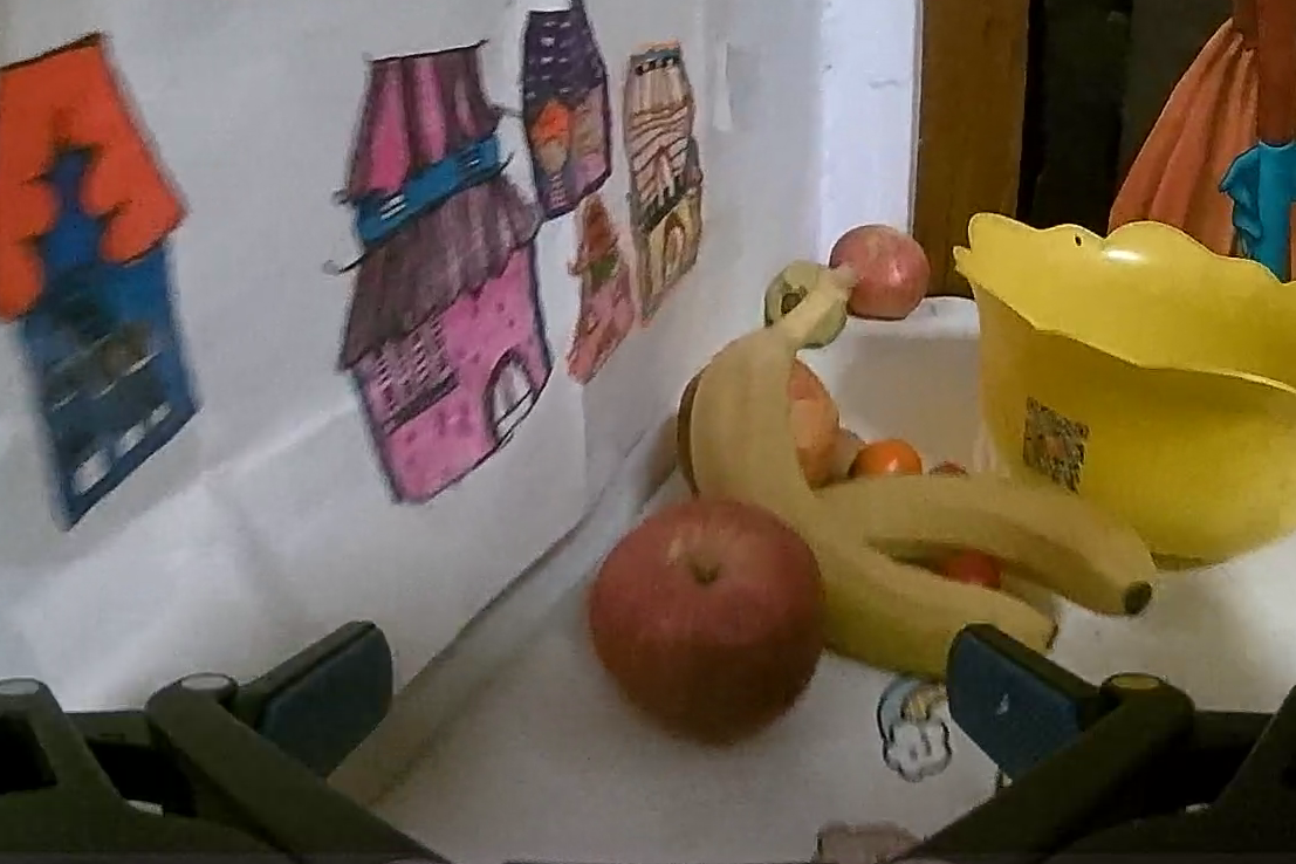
What width must the gripper clear to close on the red apple? In meters, please. Digits only. -> 0.067
How far back from the lens is the red apple? In meters, please. Digits only. -> 0.224
Tell me how far into the scene the empty yellow scalloped bowl sits, measured from the camera. In meters, please. Digits only. -> 0.254
